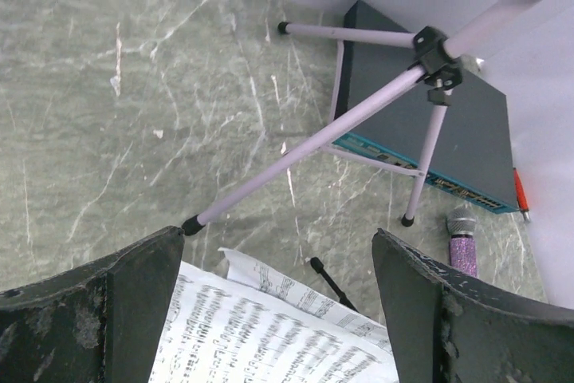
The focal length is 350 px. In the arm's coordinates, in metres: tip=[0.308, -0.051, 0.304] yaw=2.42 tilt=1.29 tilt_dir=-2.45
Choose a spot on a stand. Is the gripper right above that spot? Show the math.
Stand: pixel (435, 68)
Going straight down, the gripper lands at: (165, 288)
Gap right in the image ≈ 0.167 m
Gap up in the image ≈ 0.179 m
Image right, in the arm's axes = (cos(yaw), sin(yaw)) = (cos(2.42), sin(2.42)) = (-0.751, 0.661)
Image up, in the arm's axes = (-sin(yaw), cos(yaw)) = (-0.661, -0.751)
Move = gap right * image right + gap up * image up = 0.167 * (-0.751, 0.661) + 0.179 * (-0.661, -0.751) = (-0.244, -0.024) m
Target = tip + move = (0.308, -0.051) + (-0.244, -0.024) = (0.064, -0.075) m
Length of the move = sqrt((-0.244)^2 + (-0.024)^2) = 0.245 m
Lined up (within 0.02 m)? 0.245 >= 0.02, so no
